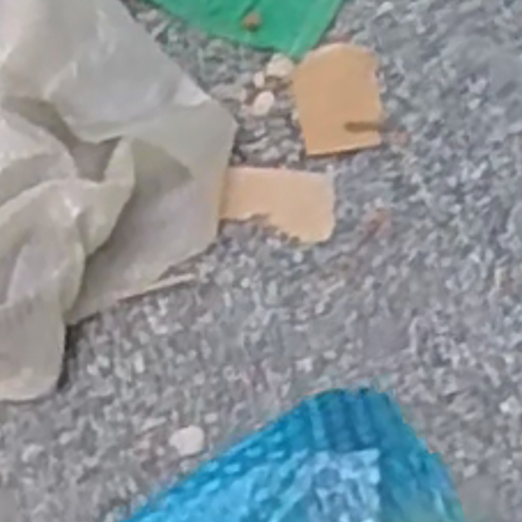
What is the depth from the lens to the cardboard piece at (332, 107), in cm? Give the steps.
Edges: (337, 42), (337, 156)
True size across the view ≈ 12.3 cm
Size in pixels = 156 - 42 = 114 px
Focal length ≈ 1330 px
Distance = focal length · true size / size in pixels = 1330 · 12.3 / 114 = 143.5 cm
